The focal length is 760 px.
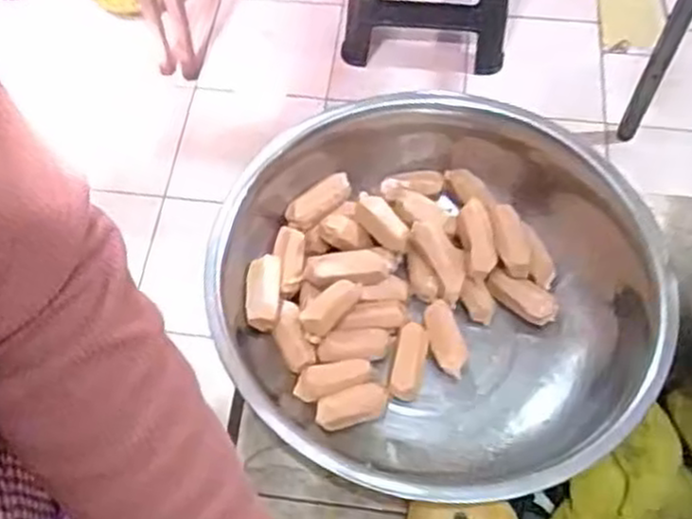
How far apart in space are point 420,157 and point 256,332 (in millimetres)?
191

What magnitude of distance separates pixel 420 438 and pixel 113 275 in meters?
0.236

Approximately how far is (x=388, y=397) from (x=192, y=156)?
1.274 m

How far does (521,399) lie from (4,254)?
325 mm

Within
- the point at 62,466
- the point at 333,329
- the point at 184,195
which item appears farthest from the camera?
the point at 184,195

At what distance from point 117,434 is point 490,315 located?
27.6cm

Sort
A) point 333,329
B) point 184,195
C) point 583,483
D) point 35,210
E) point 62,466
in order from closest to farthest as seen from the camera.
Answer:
point 35,210 < point 62,466 < point 583,483 < point 333,329 < point 184,195

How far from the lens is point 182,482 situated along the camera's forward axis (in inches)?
11.69

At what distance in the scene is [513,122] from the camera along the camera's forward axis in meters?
0.508

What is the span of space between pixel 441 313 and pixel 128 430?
0.253 meters

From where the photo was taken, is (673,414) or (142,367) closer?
(142,367)

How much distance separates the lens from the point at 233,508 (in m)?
0.307

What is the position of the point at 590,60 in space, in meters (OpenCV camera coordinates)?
(0.580, -0.474, 1.853)

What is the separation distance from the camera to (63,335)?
0.947ft

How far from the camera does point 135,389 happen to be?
297mm

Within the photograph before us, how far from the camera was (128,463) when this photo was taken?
29.7 cm

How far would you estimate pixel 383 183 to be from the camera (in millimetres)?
539

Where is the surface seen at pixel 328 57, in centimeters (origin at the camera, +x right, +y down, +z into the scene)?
(-4.5, -49.6, 187.2)

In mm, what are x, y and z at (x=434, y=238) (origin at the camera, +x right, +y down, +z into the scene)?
(57, -14, 493)

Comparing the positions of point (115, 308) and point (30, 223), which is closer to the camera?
point (30, 223)

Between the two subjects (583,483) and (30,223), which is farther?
(583,483)

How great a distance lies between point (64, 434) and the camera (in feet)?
0.966

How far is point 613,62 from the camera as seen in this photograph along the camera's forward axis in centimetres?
183.0
